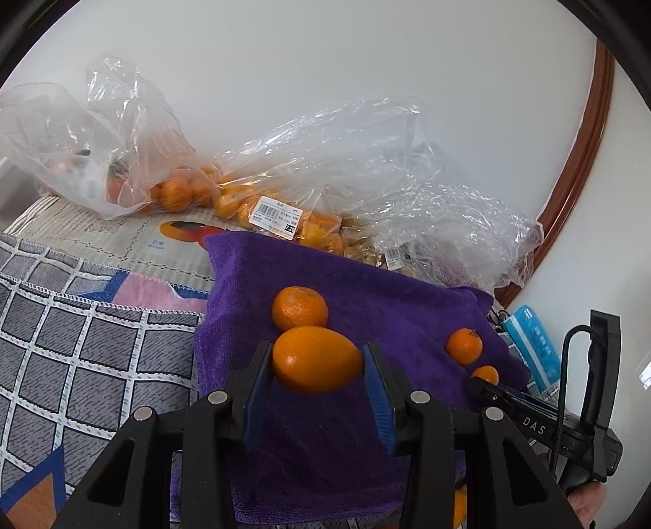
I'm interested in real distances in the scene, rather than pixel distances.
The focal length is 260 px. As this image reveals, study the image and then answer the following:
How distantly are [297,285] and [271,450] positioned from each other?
0.465ft

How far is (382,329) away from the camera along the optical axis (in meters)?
0.246

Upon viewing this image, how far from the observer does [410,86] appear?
1.040 feet

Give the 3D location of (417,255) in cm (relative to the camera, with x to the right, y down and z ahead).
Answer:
(12.3, -1.3, 33.1)

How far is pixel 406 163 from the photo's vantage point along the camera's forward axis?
34.6 centimetres

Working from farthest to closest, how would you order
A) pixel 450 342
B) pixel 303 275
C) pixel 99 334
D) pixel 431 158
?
pixel 431 158
pixel 450 342
pixel 303 275
pixel 99 334

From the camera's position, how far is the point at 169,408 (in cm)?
10.3

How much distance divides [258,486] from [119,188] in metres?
0.256

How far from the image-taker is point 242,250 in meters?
0.194

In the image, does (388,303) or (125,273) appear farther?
(388,303)

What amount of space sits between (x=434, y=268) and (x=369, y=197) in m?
0.137

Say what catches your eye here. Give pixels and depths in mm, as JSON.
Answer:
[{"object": "purple towel", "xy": [364, 294], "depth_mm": 269}, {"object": "oval orange", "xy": [316, 359], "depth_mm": 98}]

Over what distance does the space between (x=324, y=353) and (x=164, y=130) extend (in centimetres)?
20.9

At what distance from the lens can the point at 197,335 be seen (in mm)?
122

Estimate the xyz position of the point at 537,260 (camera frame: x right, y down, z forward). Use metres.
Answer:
(0.579, -0.023, 0.529)

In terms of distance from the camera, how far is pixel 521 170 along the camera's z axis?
429 mm

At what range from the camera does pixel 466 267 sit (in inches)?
13.83

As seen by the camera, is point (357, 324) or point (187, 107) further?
point (187, 107)
